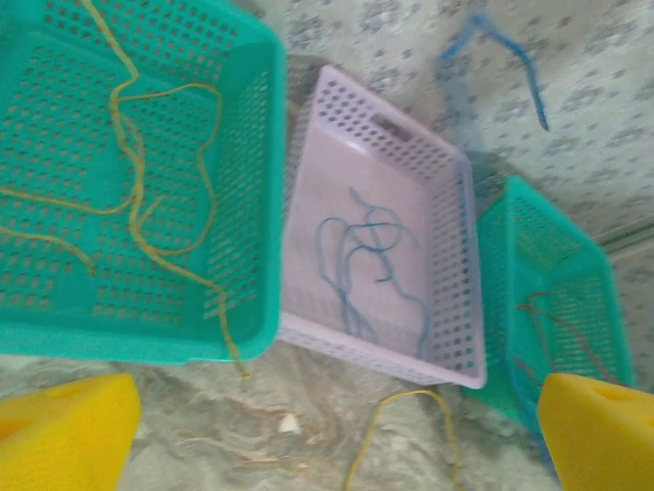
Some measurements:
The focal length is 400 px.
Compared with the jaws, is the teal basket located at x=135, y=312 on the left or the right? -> left
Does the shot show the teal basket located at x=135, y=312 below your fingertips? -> no
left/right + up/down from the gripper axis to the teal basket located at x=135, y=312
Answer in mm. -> 169 left; 123 down
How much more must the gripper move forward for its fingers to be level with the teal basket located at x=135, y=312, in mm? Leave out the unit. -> 207
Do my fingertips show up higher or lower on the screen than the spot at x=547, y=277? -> lower
